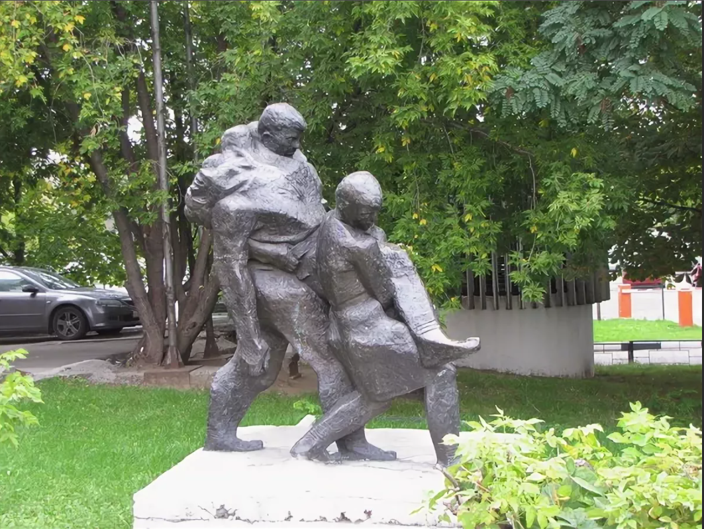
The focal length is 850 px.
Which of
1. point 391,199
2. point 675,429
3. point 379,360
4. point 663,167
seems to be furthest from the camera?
point 663,167

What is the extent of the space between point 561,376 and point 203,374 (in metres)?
5.54

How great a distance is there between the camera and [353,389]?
4.60m

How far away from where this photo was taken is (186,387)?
10297mm

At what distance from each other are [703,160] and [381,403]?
2.34 m

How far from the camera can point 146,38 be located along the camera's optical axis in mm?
10922

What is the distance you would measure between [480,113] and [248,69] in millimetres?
2417

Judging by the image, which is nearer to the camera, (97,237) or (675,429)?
(675,429)

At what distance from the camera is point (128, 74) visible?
31.7 feet

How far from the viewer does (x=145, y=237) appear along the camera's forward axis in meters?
11.7

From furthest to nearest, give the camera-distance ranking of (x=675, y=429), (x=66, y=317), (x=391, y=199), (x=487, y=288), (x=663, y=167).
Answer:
(x=66, y=317)
(x=487, y=288)
(x=663, y=167)
(x=391, y=199)
(x=675, y=429)

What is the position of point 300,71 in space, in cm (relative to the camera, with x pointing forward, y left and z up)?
(866, 53, 197)

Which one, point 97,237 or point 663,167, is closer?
point 663,167

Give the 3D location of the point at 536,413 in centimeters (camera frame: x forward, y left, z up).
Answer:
(916, -199, -161)

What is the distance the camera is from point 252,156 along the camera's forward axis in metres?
4.68

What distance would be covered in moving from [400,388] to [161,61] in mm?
7696

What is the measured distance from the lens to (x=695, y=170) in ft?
33.2

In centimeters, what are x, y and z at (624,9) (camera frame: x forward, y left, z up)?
(683, -220, 206)

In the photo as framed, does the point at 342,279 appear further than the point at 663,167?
No

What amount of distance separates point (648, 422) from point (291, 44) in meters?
6.39

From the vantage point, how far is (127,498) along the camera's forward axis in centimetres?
568

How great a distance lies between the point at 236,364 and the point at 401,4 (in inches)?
151

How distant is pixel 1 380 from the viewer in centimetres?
1020
